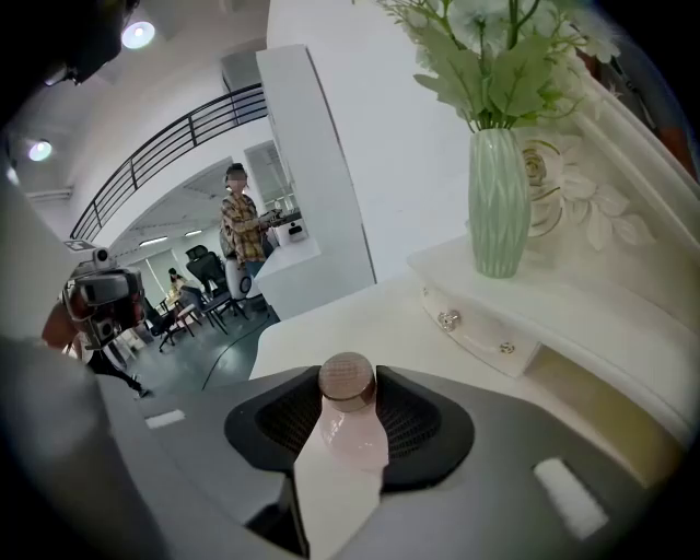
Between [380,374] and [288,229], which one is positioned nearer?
[380,374]

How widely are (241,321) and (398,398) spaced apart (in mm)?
2809

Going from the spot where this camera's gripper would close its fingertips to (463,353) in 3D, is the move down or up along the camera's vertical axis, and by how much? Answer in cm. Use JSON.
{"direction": "down", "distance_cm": 3.5}

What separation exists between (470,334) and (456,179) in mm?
282

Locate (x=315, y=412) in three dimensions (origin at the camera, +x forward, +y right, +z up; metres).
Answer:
(0.092, -0.023, -0.086)

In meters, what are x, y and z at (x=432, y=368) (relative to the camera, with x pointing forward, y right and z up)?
(0.176, 0.099, -0.103)

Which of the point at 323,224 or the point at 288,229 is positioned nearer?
the point at 323,224

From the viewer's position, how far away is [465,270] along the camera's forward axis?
167 mm

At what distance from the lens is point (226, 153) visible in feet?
6.293

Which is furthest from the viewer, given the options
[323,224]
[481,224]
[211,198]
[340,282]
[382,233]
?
[211,198]

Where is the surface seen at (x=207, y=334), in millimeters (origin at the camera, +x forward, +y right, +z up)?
(2159, -2371, -840)

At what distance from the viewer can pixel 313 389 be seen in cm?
9.2

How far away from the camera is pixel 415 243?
485 mm

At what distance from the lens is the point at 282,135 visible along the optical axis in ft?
1.862

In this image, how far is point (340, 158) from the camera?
0.680 metres

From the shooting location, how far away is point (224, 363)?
1542 mm

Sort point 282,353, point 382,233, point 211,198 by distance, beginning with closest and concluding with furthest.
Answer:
point 282,353 < point 382,233 < point 211,198

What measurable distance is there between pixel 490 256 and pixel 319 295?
2.833 ft

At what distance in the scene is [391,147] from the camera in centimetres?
37.6

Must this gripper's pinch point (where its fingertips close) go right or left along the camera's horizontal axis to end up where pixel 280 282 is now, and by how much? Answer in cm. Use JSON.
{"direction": "left", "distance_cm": 36.4}

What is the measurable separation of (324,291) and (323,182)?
57.0cm

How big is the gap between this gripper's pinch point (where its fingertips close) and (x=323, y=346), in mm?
172

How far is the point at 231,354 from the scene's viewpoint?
164.8 cm

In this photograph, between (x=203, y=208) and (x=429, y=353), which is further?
(x=203, y=208)

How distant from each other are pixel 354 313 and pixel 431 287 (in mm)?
156

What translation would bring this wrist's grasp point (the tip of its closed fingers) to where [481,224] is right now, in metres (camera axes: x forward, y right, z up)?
(0.014, 0.124, 0.106)

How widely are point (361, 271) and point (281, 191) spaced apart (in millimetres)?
3015
